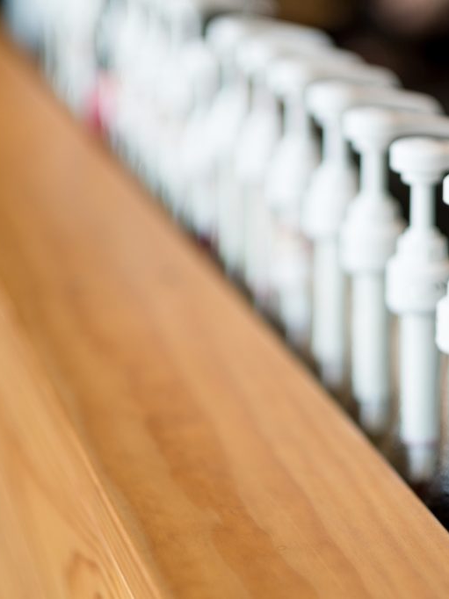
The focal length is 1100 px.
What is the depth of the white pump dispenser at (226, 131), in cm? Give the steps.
Edge pixels: (311, 28), (200, 237)
Real size ≈ 19.2 cm
Size in the image = √((311 - 200)² + (237 - 28)²) = 237 px
Distance = focal length × real size / size in the image = 1100 × 19.2 / 237 = 89.1 cm
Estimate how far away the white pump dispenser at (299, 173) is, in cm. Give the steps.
Edge pixels: (379, 68), (289, 343)
Real size ≈ 19.7 cm
Size in the image = √((379 - 289)² + (343 - 68)²) = 289 px
Distance = focal length × real size / size in the image = 1100 × 19.7 / 289 = 75.0 cm
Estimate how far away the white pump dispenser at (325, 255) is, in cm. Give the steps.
Edge pixels: (431, 98), (327, 387)
Real size ≈ 19.2 cm
Size in the image = √((431 - 327)² + (387 - 98)²) = 307 px
Distance = focal length × real size / size in the image = 1100 × 19.2 / 307 = 68.8 cm
